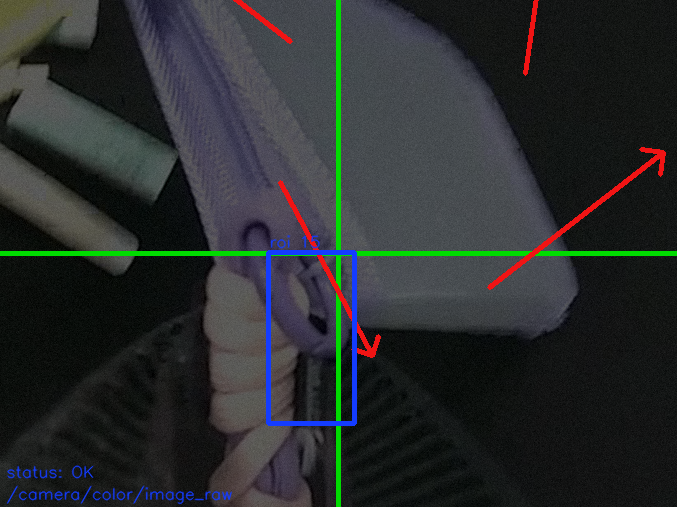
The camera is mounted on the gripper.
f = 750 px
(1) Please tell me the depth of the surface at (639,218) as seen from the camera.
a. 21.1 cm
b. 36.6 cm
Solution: b
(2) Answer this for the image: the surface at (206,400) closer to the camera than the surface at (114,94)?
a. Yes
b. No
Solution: a
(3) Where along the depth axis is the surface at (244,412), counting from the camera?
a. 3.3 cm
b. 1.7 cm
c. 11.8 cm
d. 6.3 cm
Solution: c
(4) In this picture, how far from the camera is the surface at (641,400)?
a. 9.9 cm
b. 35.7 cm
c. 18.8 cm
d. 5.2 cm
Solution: b
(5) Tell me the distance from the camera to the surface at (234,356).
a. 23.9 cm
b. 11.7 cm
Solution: b
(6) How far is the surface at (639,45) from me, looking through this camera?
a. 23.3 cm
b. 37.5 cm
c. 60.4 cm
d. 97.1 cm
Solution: b
